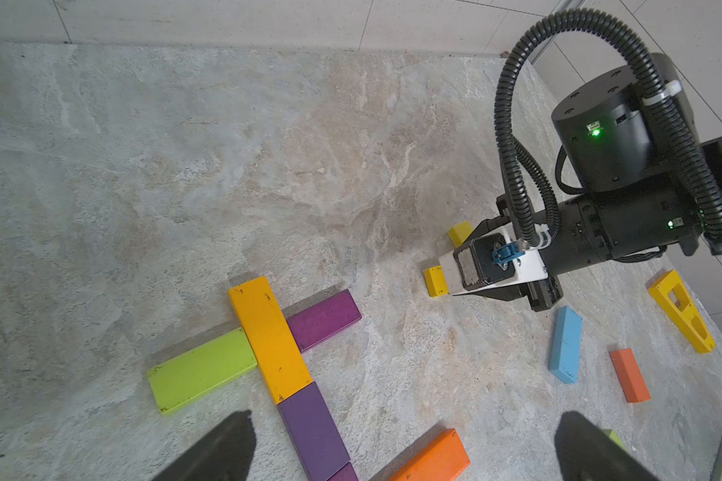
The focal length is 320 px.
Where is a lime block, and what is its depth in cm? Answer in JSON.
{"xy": [202, 369], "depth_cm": 21.5}
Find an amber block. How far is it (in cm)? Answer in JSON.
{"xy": [270, 337], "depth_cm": 24.1}
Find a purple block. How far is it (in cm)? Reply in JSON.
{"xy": [324, 318], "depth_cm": 26.5}
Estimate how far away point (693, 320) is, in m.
0.532
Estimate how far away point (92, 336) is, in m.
0.209
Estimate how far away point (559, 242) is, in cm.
26.8
